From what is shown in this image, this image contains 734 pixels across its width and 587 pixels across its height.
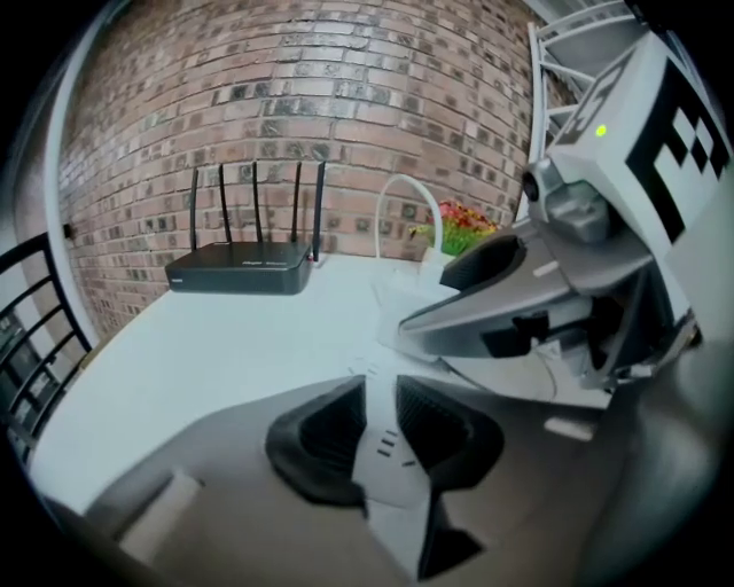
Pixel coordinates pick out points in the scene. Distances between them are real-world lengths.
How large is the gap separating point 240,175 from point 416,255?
0.545 meters

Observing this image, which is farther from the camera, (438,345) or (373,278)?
(373,278)

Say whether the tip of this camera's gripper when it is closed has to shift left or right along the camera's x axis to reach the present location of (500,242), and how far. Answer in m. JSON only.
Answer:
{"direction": "right", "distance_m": 0.081}

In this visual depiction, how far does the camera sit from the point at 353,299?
0.268 meters

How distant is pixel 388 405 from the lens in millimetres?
115

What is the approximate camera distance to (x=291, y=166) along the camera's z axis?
0.350m

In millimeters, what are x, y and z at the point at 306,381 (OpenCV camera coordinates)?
(-55, 76, 131)

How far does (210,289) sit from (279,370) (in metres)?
0.199

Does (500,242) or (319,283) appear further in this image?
(319,283)

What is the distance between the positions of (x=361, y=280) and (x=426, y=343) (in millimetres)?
257

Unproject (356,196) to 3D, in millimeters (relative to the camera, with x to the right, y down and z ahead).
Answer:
(-40, -246, 414)

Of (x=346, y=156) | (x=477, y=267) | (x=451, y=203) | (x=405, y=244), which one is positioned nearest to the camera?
(x=477, y=267)

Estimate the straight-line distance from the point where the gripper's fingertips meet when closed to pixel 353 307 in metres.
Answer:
0.144

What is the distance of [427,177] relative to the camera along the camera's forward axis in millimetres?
413

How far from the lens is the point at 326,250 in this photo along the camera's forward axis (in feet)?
1.531

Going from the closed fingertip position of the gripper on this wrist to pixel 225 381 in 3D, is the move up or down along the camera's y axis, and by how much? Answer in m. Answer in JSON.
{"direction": "down", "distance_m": 0.023}

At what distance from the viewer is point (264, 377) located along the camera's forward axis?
125 mm

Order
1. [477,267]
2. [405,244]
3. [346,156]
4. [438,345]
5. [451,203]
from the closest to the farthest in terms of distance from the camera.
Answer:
[438,345]
[477,267]
[451,203]
[346,156]
[405,244]

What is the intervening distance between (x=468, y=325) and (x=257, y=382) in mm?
159

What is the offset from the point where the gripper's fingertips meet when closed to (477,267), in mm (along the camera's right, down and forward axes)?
(74, -72, 11)

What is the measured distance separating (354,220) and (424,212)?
7.96 inches

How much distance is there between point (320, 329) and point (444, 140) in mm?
560

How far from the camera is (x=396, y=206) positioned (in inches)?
17.40

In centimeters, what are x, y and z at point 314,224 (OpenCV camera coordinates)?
(-11.0, -13.1, 31.4)

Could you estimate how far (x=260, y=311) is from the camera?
0.203 m

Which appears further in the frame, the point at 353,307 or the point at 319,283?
the point at 319,283

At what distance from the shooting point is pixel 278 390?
4.65 inches
